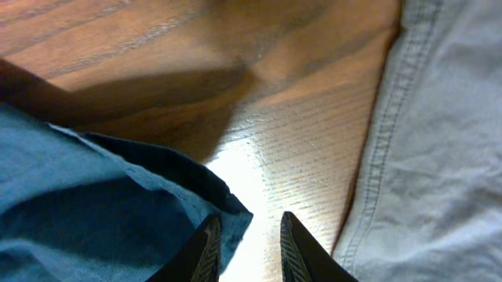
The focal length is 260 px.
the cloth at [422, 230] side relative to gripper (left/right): Right
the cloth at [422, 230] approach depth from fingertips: 0.065m
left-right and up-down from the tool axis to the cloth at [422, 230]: Right by 0.123m, down by 0.062m
